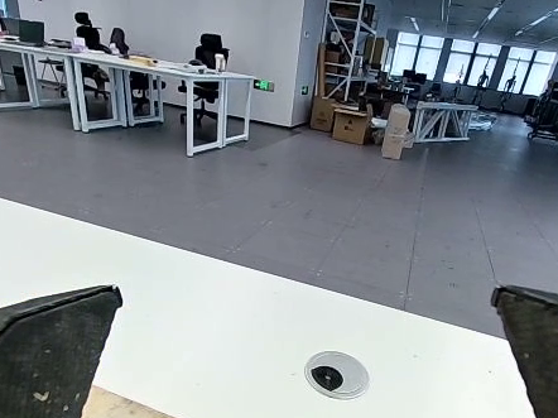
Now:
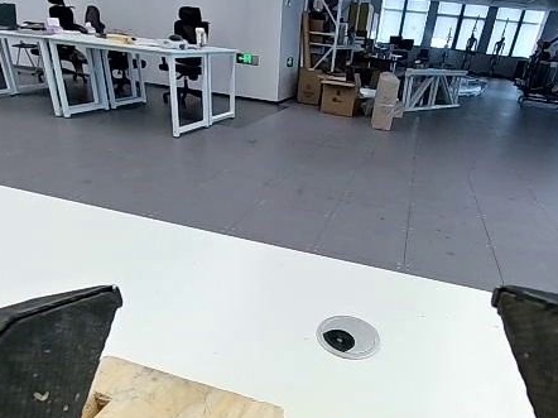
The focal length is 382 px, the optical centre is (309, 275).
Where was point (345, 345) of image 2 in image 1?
[332, 383]
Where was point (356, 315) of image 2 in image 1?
[347, 351]
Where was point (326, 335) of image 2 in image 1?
[314, 371]
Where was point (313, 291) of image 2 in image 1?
[305, 324]
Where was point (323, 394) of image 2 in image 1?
out of view
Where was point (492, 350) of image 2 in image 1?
[484, 397]
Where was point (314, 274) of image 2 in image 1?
[308, 307]
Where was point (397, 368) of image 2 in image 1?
[384, 411]
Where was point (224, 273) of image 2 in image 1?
[217, 301]
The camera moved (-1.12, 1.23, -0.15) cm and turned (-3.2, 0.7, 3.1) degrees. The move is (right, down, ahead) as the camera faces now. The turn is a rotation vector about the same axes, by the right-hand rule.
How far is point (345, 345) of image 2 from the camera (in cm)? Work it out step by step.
Same point in image 1: (332, 383)
Lens distortion: small
Without the rotation = (332, 383) rotated by (3.2, -0.7, -3.1) degrees = (332, 359)
Parallax in y = 359 − 345 = 14 px
Pixels from centre = 359 − 275 = 84 px
Depth = (focal length × move down − pixels from centre × move ahead) / parallax = (382 × 1.23 − 84 × (-0.15)) / 14 = (469.86 − (-12.6)) / 14 = 482.46 / 14 = 34.5 cm
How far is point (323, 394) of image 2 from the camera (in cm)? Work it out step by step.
Same point in image 1: out of view, so can't triangulate
Estimated depth ≈ 29.3 cm
